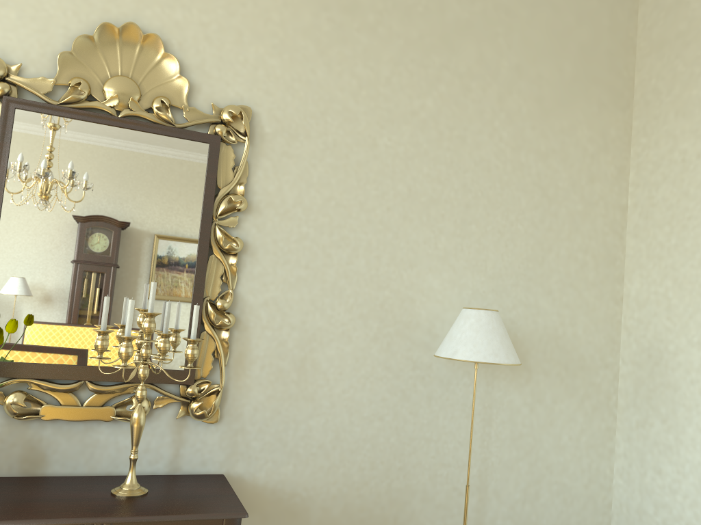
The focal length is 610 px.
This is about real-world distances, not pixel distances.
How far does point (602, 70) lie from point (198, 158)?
234 centimetres

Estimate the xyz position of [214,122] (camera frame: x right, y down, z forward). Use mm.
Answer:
(-578, -598, 2580)

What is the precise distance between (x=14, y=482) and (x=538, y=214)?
8.71 ft

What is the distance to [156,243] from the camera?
246cm

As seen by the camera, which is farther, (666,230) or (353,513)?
(666,230)

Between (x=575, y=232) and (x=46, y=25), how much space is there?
2.71 meters

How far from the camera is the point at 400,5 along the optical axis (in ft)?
9.77

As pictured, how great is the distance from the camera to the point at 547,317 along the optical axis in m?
3.22

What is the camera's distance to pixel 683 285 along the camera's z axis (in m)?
3.07

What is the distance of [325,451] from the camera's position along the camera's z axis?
274 centimetres

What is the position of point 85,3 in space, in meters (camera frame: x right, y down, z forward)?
(-1.07, -1.04, 2.45)

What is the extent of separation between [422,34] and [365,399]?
1.80 metres

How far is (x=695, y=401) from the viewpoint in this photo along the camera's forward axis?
9.62 feet

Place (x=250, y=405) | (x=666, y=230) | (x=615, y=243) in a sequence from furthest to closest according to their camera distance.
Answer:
1. (x=615, y=243)
2. (x=666, y=230)
3. (x=250, y=405)

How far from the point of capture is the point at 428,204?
2.99m

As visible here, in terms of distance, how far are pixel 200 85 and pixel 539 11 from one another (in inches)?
74.6

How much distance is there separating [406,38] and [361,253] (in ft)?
3.59

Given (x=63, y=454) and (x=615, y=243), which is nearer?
(x=63, y=454)

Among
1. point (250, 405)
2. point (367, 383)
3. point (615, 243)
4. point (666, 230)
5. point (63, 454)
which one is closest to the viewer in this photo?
point (63, 454)

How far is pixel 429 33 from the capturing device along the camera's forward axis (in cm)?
303

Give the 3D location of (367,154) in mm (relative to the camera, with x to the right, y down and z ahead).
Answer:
(80, -511, 2878)

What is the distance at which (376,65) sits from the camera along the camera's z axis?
2915mm

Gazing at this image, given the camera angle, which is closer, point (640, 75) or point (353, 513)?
point (353, 513)
